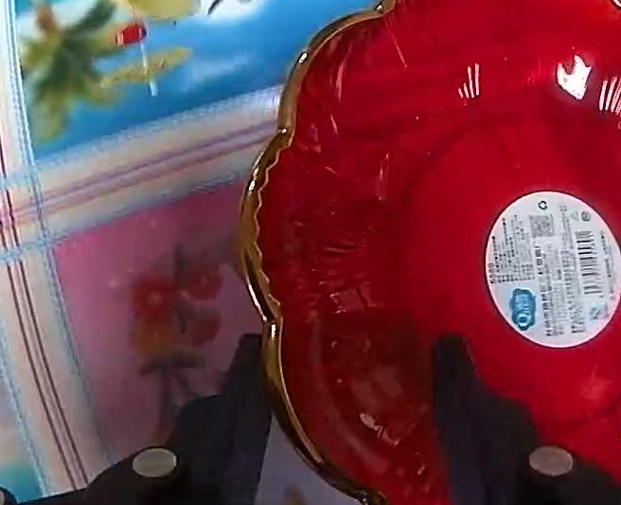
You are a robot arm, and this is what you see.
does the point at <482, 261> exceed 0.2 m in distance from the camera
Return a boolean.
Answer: False
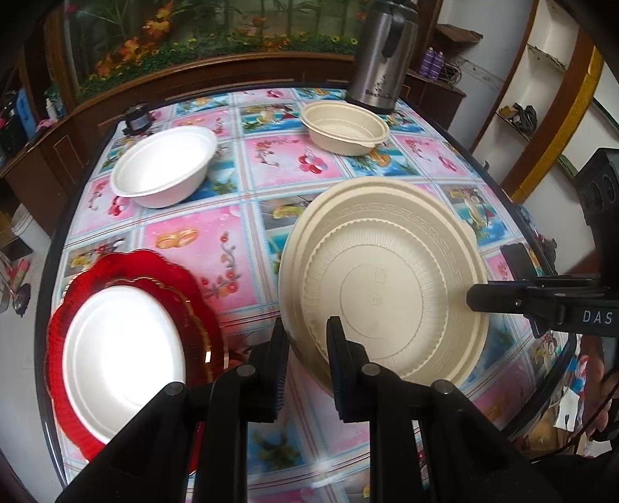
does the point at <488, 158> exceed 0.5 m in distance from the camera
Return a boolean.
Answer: True
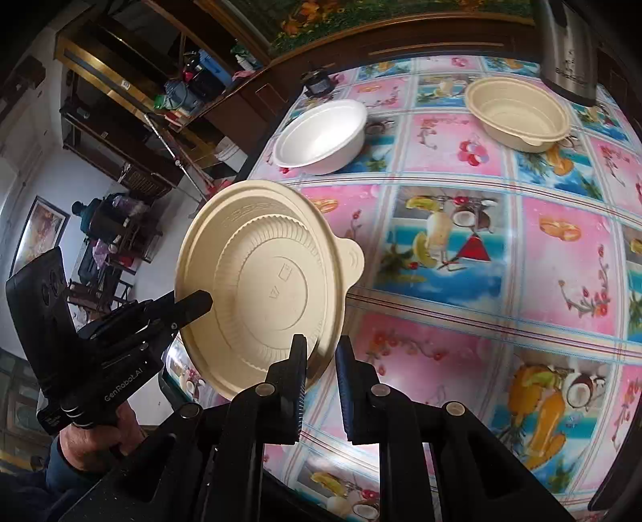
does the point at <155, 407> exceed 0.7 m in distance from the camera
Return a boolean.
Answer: True
